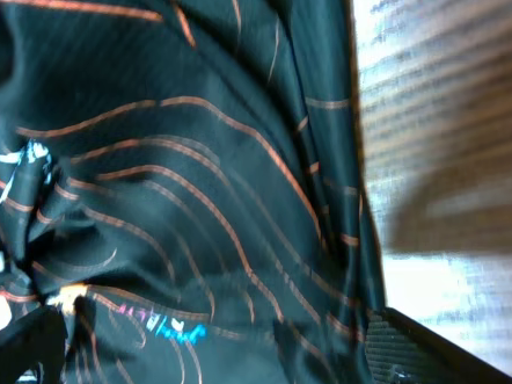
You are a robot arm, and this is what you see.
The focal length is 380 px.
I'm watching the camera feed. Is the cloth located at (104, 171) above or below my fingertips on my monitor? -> In the picture, the cloth located at (104, 171) is above the fingertips.
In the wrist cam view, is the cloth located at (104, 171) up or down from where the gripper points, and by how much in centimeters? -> To line the gripper up with the cloth in its own frame, it must move 3.3 cm up.
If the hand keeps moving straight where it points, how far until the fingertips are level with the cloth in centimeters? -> To be level with the cloth, the gripper must still advance 2.3 cm.
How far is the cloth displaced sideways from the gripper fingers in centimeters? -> To be in line with the cloth, the fingertips should slide 3.0 cm left.
